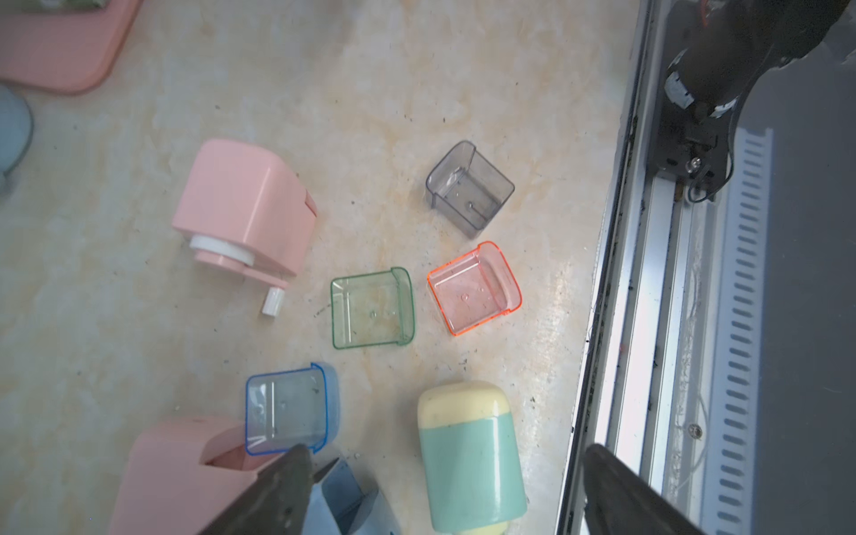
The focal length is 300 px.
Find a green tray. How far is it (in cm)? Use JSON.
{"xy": [371, 308], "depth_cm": 24.4}
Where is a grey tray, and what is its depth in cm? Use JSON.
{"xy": [467, 189], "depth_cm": 26.6}
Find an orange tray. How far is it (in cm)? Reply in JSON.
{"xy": [472, 287], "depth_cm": 25.2}
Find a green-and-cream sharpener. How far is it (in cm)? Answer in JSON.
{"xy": [467, 463], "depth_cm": 15.7}
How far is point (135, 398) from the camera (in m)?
0.223
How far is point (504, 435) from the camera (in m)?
0.161
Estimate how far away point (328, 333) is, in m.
0.239
